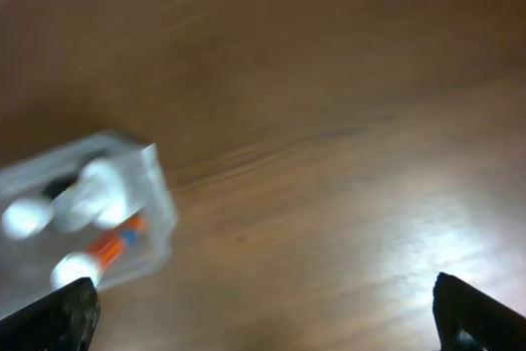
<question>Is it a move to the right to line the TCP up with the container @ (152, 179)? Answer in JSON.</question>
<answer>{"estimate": false}</answer>
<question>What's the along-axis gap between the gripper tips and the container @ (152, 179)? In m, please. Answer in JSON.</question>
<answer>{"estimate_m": 0.239}</answer>
